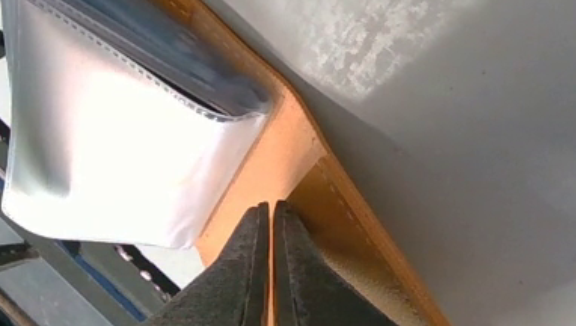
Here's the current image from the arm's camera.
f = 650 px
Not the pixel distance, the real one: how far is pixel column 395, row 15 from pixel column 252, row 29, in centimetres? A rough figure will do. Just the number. 4
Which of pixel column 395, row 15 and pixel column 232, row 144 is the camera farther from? pixel column 232, row 144
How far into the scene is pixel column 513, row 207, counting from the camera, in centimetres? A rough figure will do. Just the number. 12
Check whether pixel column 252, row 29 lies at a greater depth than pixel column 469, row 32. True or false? true
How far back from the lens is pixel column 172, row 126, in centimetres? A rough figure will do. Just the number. 14
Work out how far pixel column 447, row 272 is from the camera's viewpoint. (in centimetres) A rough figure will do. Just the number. 15
